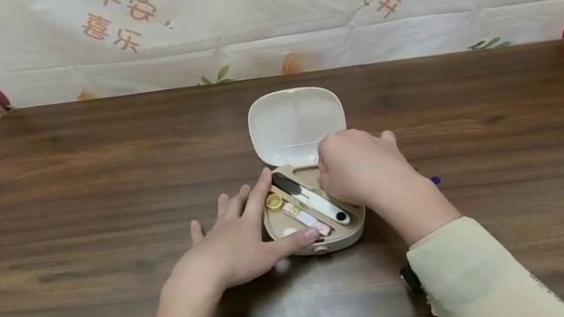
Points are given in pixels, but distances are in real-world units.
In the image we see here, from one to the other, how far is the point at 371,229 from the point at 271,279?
0.131m

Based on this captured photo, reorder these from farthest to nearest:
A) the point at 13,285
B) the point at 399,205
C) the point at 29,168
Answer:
the point at 29,168, the point at 13,285, the point at 399,205

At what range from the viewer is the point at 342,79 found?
0.694m

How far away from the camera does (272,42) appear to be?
65.8cm

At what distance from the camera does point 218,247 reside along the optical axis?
0.443 m

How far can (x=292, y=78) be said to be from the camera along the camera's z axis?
0.716 meters

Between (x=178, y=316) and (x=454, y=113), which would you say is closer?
(x=178, y=316)

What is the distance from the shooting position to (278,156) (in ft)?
1.822

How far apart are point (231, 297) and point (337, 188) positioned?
0.200m

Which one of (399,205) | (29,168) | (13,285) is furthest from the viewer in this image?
(29,168)

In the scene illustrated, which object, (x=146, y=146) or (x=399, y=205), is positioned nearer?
(x=399, y=205)

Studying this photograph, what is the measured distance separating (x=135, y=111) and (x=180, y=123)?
0.089 metres

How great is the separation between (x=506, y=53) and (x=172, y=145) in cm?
54.7

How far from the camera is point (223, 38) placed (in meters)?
0.633

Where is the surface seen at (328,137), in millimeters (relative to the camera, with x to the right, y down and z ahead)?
(49, -24, 461)

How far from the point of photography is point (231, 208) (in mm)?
533

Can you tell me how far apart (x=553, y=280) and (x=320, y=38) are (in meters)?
0.449

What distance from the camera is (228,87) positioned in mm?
717

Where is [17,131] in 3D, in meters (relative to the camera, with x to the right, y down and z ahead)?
(-0.422, -0.049, 0.720)

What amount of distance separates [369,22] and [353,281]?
0.399m

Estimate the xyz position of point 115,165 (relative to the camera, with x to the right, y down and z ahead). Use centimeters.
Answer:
(-23.8, 1.0, 64.7)

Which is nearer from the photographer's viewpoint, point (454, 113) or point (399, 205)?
point (399, 205)

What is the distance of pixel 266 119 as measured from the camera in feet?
1.743
